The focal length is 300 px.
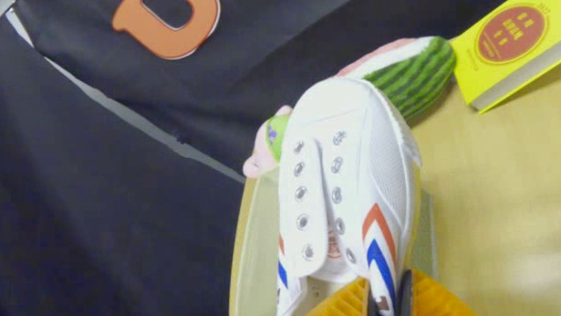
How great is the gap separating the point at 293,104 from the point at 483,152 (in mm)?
565

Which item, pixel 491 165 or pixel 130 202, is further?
pixel 130 202

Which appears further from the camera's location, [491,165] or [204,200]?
[204,200]

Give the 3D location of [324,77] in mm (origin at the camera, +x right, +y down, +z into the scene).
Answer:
(102, -236, 735)

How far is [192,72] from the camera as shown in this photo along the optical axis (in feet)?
2.623

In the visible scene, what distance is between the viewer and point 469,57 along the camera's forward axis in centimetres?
39.9

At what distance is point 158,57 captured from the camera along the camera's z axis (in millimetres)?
776

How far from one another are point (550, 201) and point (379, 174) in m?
0.287

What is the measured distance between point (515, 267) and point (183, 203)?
2.767 feet

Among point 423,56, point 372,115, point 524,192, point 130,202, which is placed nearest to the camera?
point 372,115

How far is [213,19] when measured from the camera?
2.170ft

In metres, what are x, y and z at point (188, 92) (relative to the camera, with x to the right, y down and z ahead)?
(-0.291, -0.217, 0.862)

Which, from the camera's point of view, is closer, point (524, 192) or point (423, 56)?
point (524, 192)

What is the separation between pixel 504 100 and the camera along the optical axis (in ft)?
1.169

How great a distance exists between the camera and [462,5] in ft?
1.639

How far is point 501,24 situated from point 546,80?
0.448ft

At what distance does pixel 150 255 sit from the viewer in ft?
2.414

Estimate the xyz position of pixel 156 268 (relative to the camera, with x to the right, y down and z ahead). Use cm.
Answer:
(-36.9, 32.7, 72.8)

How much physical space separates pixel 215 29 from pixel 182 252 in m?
0.674

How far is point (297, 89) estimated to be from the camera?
0.783 meters

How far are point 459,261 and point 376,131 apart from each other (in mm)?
279

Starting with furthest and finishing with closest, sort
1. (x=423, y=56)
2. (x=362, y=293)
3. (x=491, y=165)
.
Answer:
1. (x=423, y=56)
2. (x=491, y=165)
3. (x=362, y=293)

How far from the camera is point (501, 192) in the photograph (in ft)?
0.973
